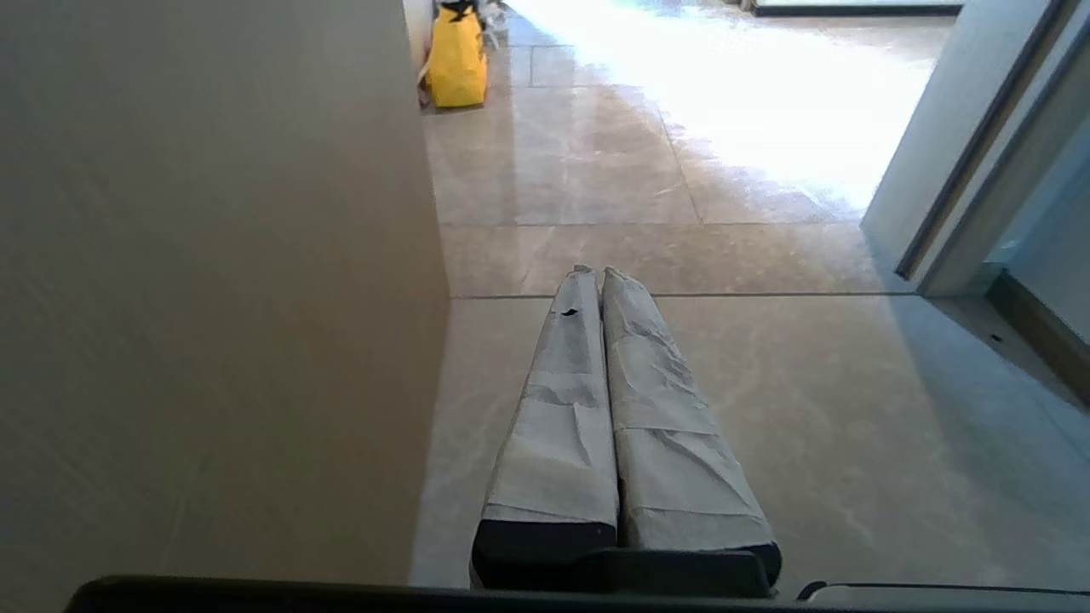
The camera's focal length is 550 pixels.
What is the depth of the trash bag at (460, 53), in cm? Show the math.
True size ≈ 16.7 cm
Edge pixels: (431, 53), (484, 53)
Size in the image = 484 − 431 = 53 px
Distance from the camera = focal length × true size / size in the image = 550 × 16.7 / 53 = 173.3 cm
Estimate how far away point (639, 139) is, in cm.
160.7
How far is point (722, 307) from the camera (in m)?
1.093
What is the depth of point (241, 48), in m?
0.330
